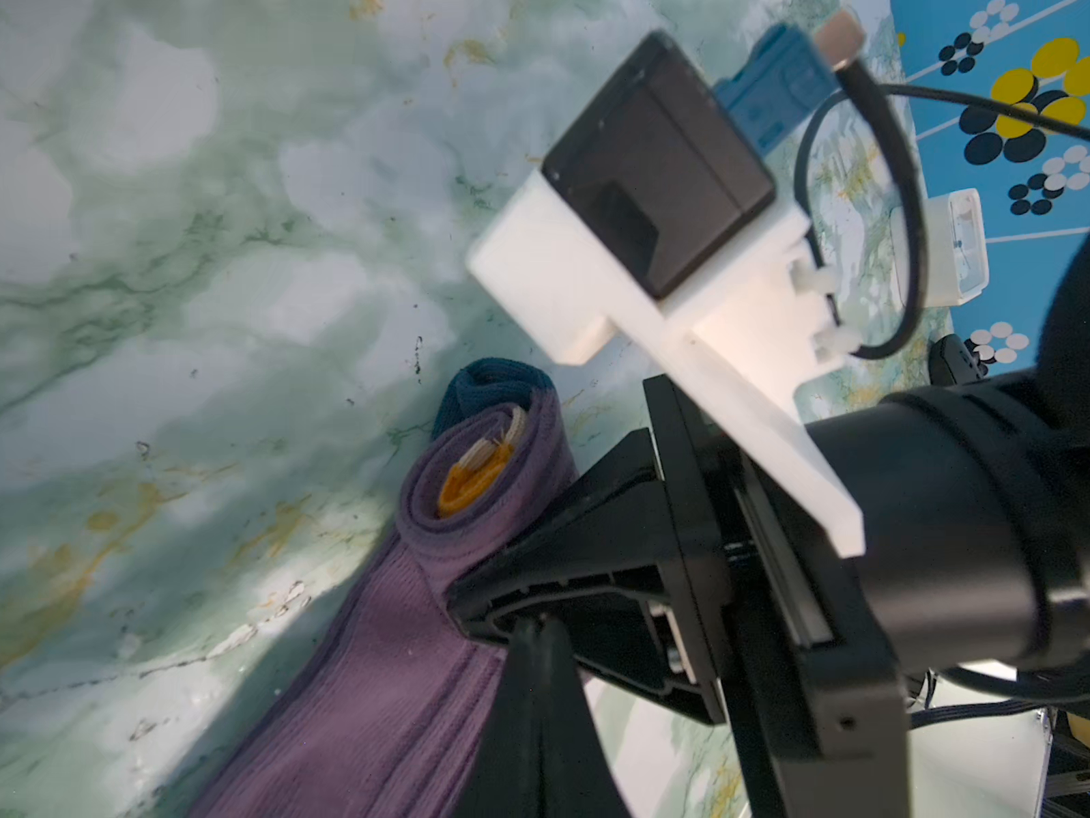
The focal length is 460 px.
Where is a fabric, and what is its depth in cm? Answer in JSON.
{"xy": [364, 741], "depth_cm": 13.3}
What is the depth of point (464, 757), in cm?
14.8
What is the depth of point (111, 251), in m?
0.113
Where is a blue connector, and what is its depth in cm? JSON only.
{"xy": [769, 97], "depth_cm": 7.5}
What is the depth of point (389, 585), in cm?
14.1
